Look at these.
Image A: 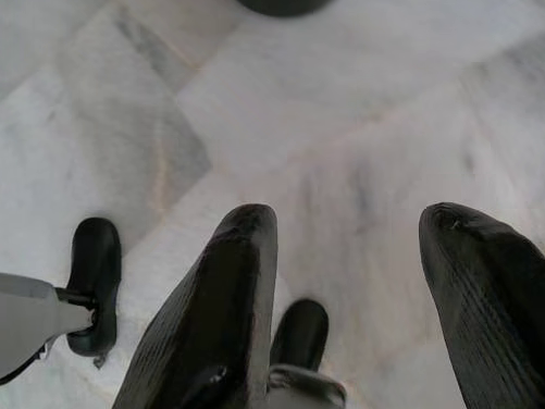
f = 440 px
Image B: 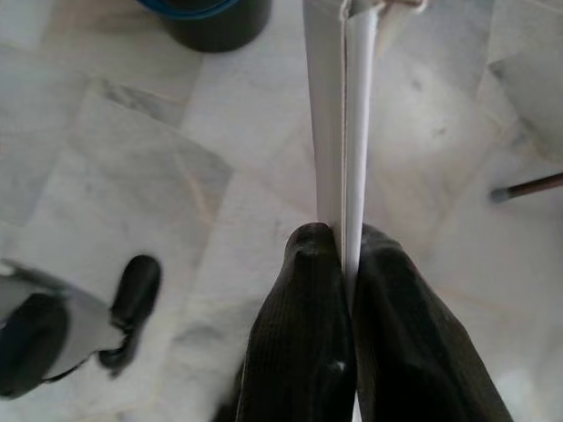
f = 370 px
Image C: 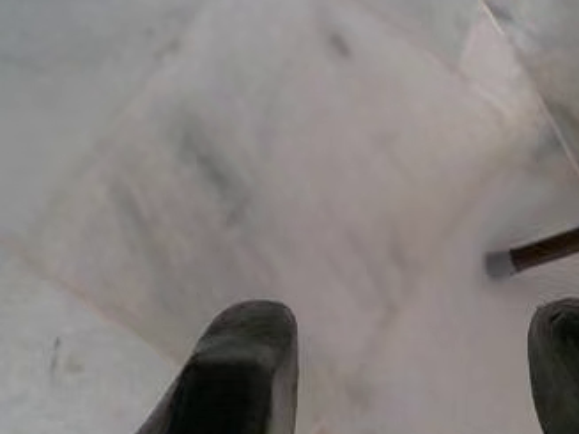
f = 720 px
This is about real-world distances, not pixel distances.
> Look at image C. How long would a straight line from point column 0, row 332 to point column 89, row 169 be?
17.0 cm
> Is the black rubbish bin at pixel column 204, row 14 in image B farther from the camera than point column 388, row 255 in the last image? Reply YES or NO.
NO
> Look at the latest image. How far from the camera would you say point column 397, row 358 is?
65.1 cm
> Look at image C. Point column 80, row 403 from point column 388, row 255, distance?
31.4 cm
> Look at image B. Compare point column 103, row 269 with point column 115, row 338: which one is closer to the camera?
point column 115, row 338
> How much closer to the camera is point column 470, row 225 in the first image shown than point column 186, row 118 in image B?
62.1 cm
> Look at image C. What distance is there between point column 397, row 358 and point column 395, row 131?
21.4 cm
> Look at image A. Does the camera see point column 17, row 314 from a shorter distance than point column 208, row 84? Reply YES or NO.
YES
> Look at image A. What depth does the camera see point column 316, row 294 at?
65.7 cm
